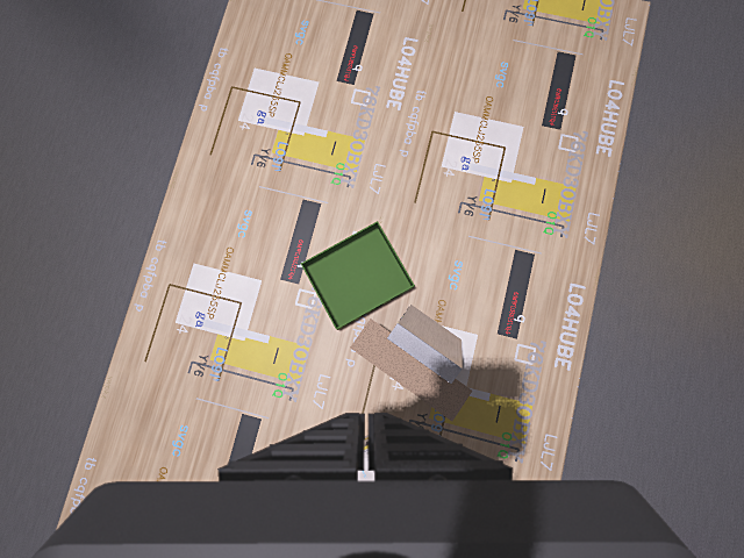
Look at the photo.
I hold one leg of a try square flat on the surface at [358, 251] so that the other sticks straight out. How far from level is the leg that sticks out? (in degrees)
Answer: 90
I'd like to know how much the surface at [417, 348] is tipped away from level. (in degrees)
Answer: 16
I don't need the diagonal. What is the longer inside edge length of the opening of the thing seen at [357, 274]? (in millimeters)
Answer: 102
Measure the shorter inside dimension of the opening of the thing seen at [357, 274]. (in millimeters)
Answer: 86
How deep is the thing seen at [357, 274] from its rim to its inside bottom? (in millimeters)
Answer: 24
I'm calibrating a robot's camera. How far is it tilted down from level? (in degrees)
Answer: 82
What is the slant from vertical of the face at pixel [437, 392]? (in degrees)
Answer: 90
